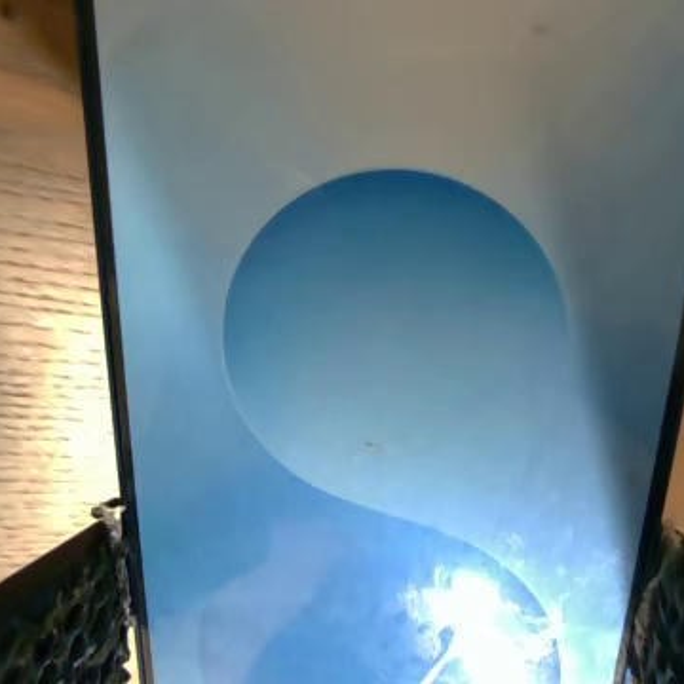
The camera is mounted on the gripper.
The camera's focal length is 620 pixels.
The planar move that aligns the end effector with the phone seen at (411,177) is 3 millimetres to the right and 58 millimetres up.
